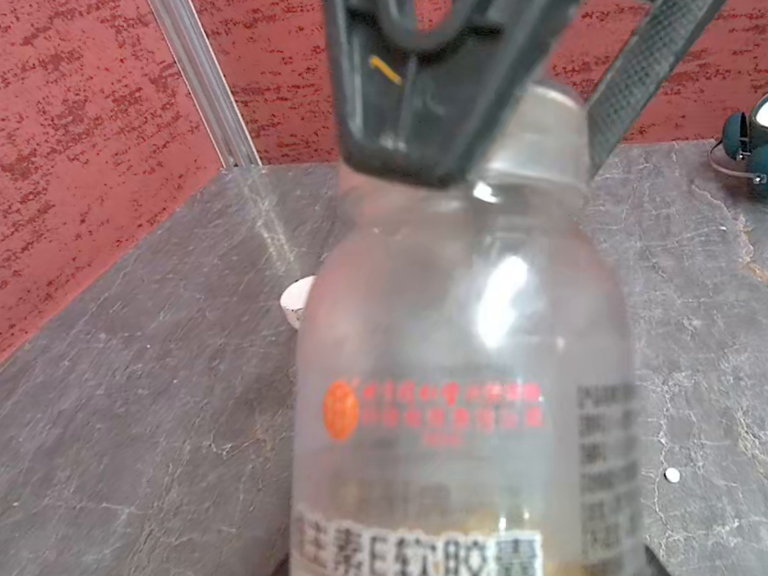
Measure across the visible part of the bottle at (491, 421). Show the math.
Physical size: about 4.5 cm
Opposite edges: (296, 421), (633, 421)
Size in the image = 633 - 296 = 337 px
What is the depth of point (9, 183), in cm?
51.9
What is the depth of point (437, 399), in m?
0.067
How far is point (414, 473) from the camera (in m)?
0.065
